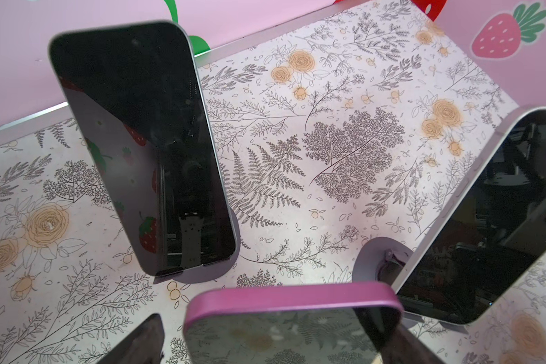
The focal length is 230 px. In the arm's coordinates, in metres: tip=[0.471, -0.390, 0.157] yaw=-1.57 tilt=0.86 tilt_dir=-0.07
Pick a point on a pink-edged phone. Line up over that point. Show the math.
Pink-edged phone: pixel (303, 338)
Spot straight below the gripper: (270, 327)
Offset right in the picture ≈ 0.009 m
Offset up in the picture ≈ -0.001 m
Picture right, in the arm's axes = (cos(yaw), sin(yaw)) = (cos(-1.57), sin(-1.57)) = (0.001, -1.000)
Picture up, in the arm's axes = (-sin(yaw), cos(yaw)) = (1.000, 0.001)
Move = offset right × picture right + offset up × picture up = 0.009 × (0.001, -1.000) + (-0.001) × (1.000, 0.001) = (-0.001, -0.009) m
Goal = tip + move = (0.471, -0.390) + (-0.001, -0.009) = (0.470, -0.399) m
Distance to move = √((-0.001)² + (-0.009)²) = 0.009 m
Lined up before moving (within 0.02 m)? 0.009 < 0.02, so yes
